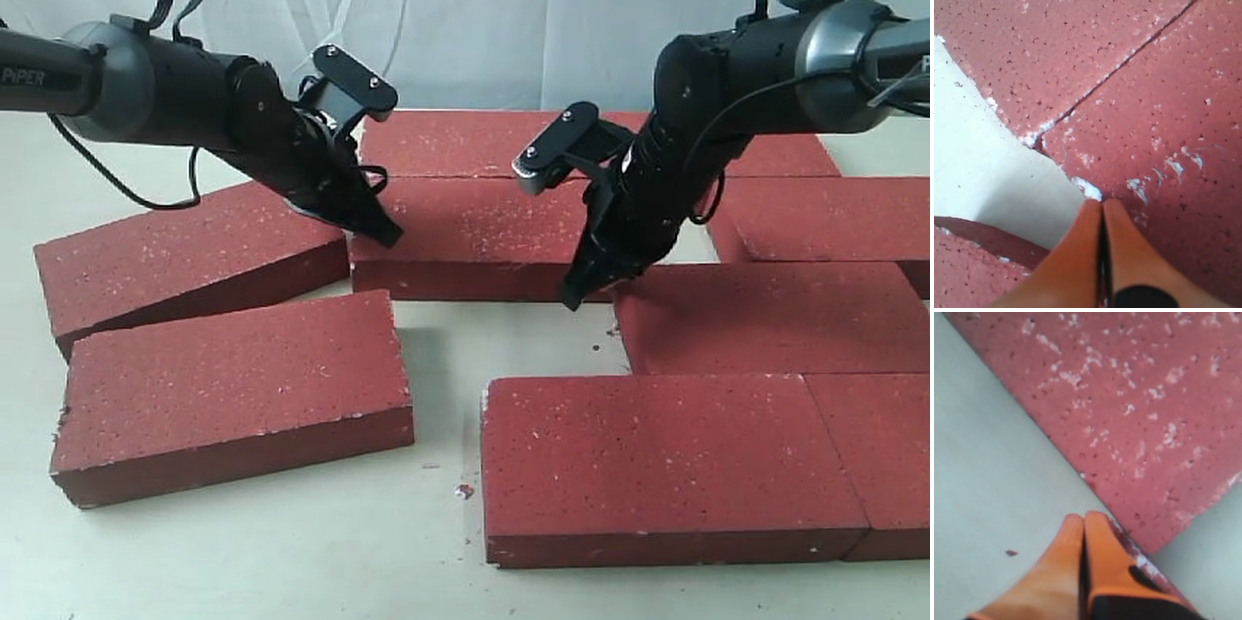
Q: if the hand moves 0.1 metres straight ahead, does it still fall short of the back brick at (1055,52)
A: No
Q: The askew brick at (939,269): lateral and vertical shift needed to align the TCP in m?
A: left 0.068, down 0.025
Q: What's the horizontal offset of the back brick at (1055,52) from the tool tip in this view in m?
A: left 0.022
